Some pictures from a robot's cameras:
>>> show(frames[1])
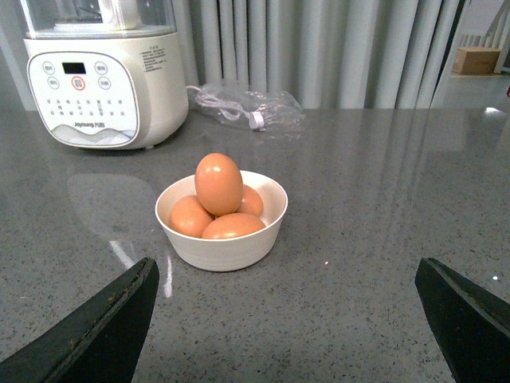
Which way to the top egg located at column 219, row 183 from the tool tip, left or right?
left
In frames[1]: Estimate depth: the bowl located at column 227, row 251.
~24.5 centimetres
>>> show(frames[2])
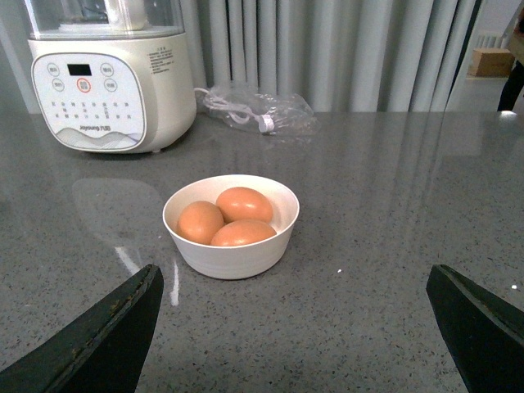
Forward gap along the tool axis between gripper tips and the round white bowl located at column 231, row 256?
~11.3 centimetres
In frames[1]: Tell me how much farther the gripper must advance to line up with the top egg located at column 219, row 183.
~15.7 centimetres
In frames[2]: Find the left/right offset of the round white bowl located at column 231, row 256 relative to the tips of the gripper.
left: 3.2 centimetres
